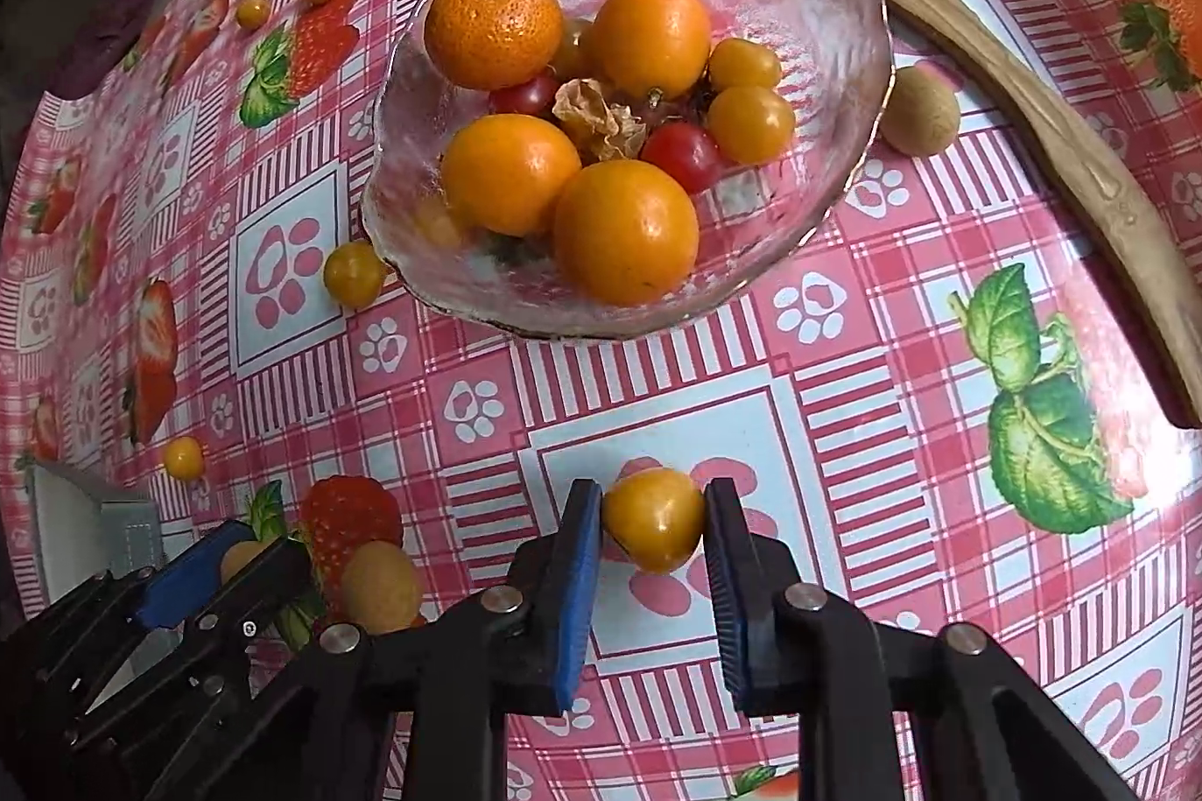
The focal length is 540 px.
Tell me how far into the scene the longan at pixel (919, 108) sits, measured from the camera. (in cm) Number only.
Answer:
11.7
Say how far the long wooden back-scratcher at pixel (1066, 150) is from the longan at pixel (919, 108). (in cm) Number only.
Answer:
5.7
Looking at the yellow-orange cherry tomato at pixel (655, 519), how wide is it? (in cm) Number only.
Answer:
2.3
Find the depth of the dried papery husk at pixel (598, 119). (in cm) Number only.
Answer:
12.6
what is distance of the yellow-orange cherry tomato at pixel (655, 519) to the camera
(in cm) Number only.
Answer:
11.4
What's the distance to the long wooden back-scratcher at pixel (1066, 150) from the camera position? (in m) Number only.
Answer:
0.119
